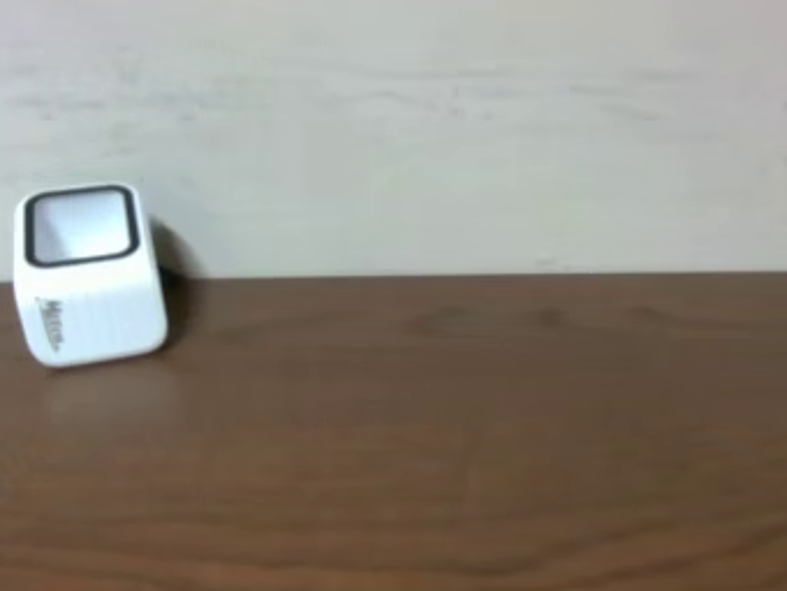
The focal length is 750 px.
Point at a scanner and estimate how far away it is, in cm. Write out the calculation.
Position in the image: (91, 276)
Edge pixels: (15, 284), (155, 264)
Size in the image = √((155 − 15)² + (284 − 264)²) = 141 px
Actual size ≈ 8.5 cm
Distance from the camera = focal length × actual size ÷ size in the image = 750 × 8.5 ÷ 141 = 45.2 cm
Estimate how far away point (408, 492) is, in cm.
37.9
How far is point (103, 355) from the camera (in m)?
0.494
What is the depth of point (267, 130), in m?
0.562
